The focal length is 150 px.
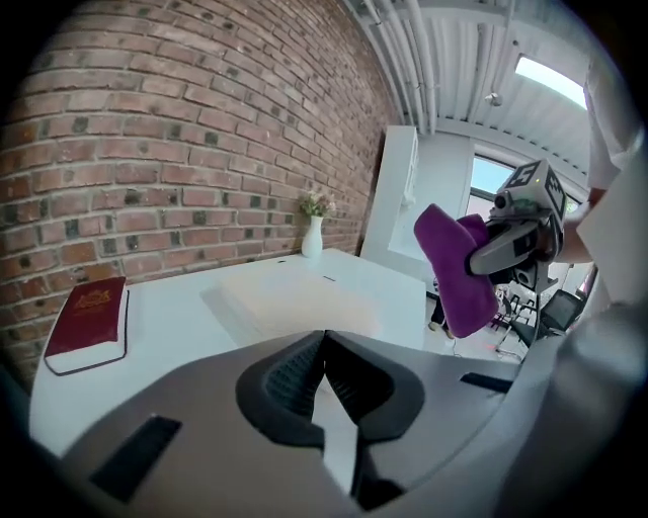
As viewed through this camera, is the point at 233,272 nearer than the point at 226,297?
No

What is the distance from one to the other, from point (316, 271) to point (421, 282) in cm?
55.7

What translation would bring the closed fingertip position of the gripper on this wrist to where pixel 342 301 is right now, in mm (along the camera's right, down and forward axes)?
(45, 76, 323)

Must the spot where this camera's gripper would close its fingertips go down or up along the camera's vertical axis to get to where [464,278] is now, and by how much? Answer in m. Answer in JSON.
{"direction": "up", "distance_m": 0.032}

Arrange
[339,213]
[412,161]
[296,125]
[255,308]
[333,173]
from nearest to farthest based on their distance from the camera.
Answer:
[255,308], [296,125], [333,173], [339,213], [412,161]

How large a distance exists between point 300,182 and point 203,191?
16.47 inches

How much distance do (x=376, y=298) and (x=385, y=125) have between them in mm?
1731

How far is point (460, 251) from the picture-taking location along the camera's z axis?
0.13 metres

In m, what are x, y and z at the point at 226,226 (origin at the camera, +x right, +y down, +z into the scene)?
(-0.329, -0.106, 0.459)

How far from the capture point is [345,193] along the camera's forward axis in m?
1.03

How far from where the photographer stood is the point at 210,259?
44.4cm

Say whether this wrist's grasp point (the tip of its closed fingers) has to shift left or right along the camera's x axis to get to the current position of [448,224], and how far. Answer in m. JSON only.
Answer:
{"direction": "right", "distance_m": 0.126}

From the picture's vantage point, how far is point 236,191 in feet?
1.47

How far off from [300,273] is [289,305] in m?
0.20

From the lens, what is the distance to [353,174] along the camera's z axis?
104.0 centimetres

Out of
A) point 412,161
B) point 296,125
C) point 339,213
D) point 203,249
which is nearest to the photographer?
point 203,249

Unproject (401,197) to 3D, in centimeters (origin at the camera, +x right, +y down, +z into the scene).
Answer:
(67.6, -52.6, 121.5)

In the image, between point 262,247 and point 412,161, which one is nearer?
point 262,247

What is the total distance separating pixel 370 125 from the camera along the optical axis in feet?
3.27

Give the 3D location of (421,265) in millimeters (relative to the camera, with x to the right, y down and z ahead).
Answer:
(847, 71, 1204)

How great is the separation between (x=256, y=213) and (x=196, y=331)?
1.444 feet

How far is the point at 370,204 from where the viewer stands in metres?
1.47

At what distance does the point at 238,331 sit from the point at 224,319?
48 mm

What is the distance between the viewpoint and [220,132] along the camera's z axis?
1.072ft

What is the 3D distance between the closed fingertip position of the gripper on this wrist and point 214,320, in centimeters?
29.1

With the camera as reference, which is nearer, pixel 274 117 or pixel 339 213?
pixel 274 117

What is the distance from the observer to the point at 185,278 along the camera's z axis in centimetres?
35.9
